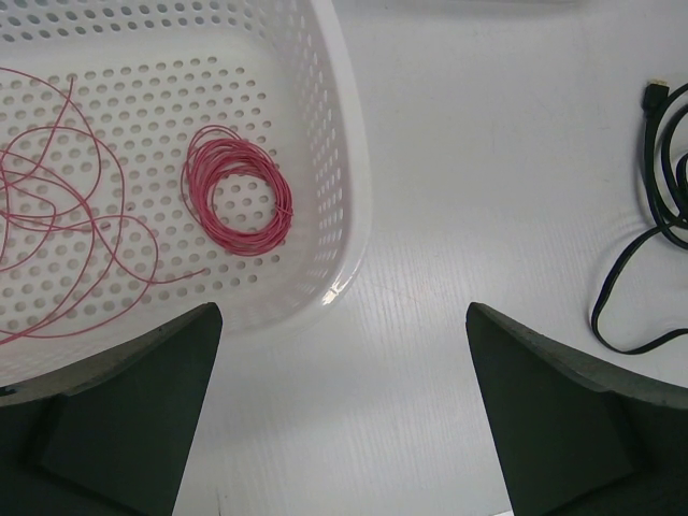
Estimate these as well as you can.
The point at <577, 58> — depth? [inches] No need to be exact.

Around 13 inches

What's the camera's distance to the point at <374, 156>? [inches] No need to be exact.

Around 12 inches

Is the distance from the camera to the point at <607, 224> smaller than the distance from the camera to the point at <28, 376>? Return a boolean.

False

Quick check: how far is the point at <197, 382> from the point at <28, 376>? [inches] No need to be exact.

Around 7 inches

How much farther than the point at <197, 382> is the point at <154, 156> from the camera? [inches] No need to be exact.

Around 6 inches

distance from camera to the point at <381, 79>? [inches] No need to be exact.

Around 13 inches

